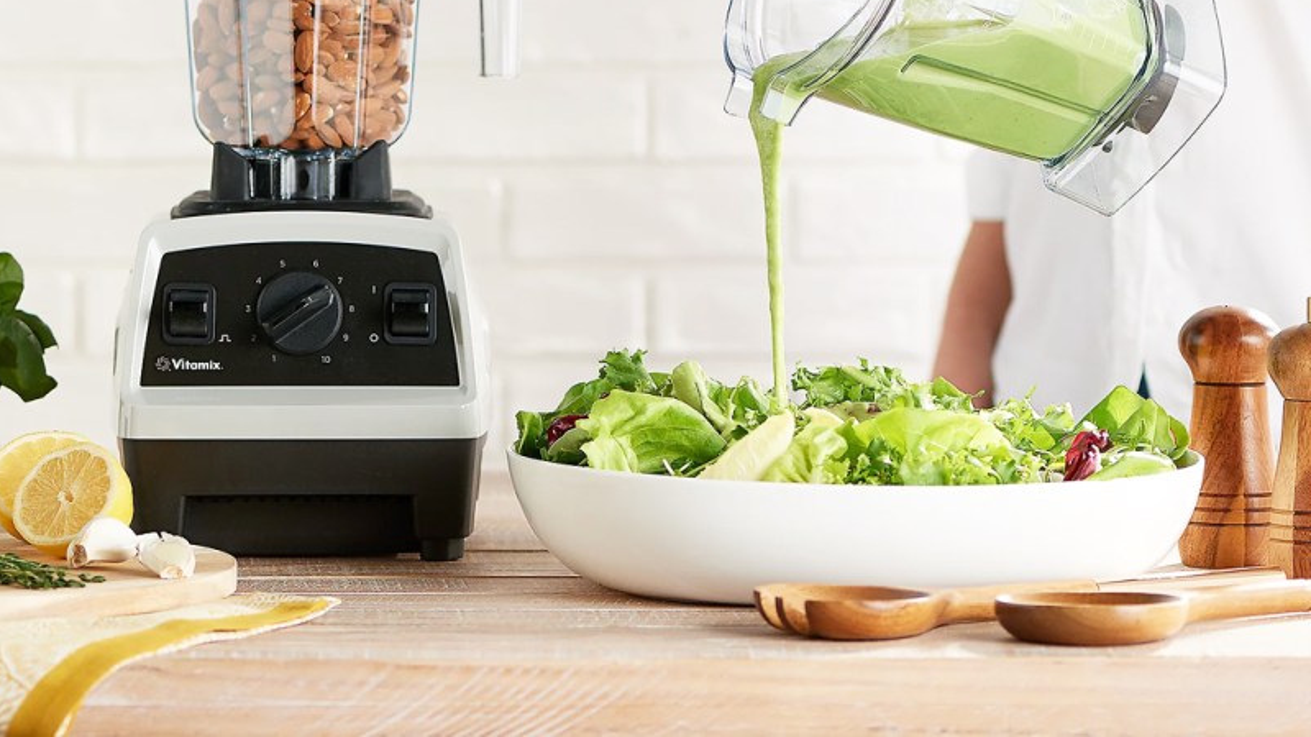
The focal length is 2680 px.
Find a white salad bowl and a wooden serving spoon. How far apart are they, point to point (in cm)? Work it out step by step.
White salad bowl: pixel (845, 529), depth ≈ 132.0 cm
Wooden serving spoon: pixel (942, 603), depth ≈ 129.2 cm
Offset across the image ≈ 5.4 cm
Depth offset = 132.0 - 129.2 = 2.8 cm
Distance = √(offset across the image² + depth offset²) = √(5.4² + 2.8²) = 6.1 cm
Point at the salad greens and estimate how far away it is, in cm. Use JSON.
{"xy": [840, 430], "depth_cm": 137.2}
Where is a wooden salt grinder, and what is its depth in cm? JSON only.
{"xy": [1229, 437], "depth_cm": 147.4}
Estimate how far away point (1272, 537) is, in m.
1.439
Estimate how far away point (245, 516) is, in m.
1.499
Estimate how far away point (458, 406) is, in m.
1.485
